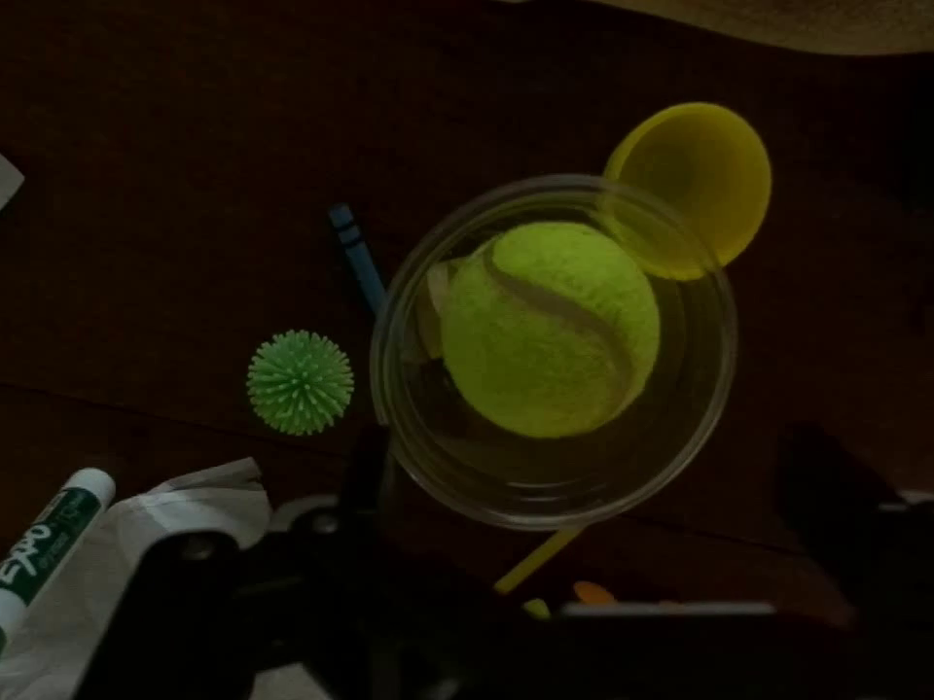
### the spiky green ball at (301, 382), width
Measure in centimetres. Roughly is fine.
around 4 centimetres

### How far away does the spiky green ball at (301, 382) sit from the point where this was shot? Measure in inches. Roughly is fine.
around 10 inches

